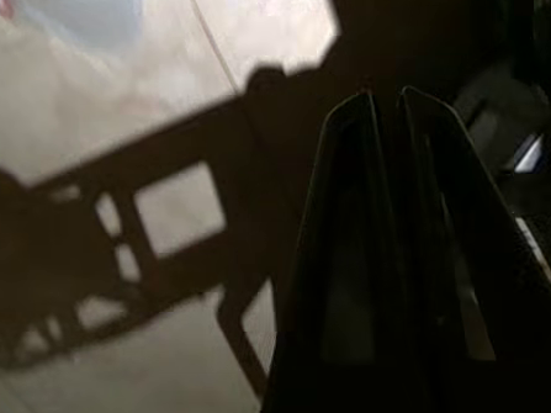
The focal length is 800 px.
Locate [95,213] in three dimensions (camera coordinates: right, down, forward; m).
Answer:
(-0.154, 0.006, 0.696)

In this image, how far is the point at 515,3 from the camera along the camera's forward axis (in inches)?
23.10

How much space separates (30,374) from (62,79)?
0.280 metres

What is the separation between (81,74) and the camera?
659 mm

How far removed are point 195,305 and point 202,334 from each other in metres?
0.037

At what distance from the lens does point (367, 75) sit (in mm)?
697

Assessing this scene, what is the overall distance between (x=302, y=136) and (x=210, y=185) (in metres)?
0.091

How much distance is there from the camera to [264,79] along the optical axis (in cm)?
67.8

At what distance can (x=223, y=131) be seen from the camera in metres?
0.689

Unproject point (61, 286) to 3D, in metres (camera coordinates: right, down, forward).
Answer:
(-0.188, 0.069, 0.721)

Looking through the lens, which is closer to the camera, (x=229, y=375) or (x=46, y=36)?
(x=46, y=36)

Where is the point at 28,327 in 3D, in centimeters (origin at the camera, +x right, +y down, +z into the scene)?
(-21.9, 10.6, 73.3)

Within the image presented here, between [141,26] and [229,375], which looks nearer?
[141,26]

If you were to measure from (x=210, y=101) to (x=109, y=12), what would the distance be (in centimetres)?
11.4

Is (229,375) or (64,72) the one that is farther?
(229,375)

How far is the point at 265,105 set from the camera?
0.687m

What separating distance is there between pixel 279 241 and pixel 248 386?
6.87 inches

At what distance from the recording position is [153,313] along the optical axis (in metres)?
0.759

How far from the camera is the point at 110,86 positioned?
660 mm

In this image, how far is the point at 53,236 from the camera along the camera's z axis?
70.0cm

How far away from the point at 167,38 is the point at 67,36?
80 mm
